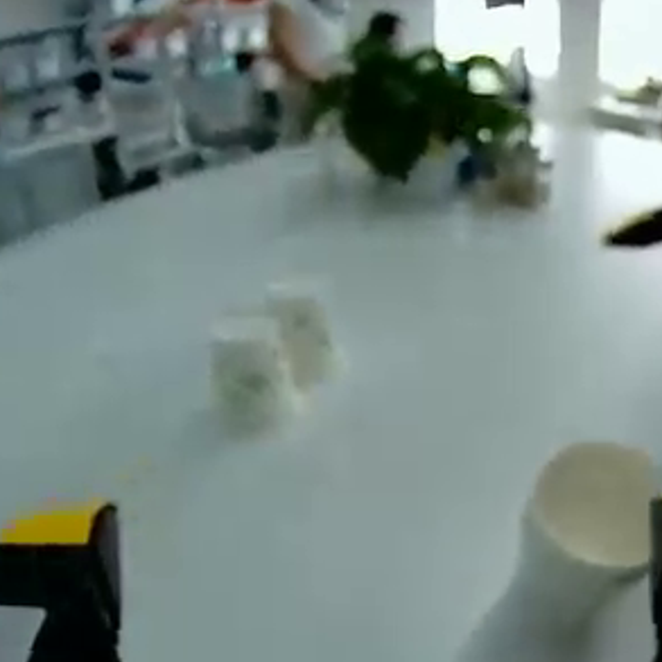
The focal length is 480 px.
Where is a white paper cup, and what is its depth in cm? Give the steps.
Pixel: (294, 306)
Opposite edges: (285, 282), (323, 379)
Apparent size = √((323 - 285)² + (379 - 282)²) = 104 px
Actual size ≈ 9.1 cm
Distance from the camera = focal length · actual size / apparent size = 480 · 9.1 / 104 = 42.0 cm
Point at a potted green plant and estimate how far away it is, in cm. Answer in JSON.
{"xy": [405, 107], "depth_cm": 72.1}
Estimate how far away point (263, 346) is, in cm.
34.4
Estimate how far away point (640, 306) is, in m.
0.524
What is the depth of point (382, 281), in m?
0.596
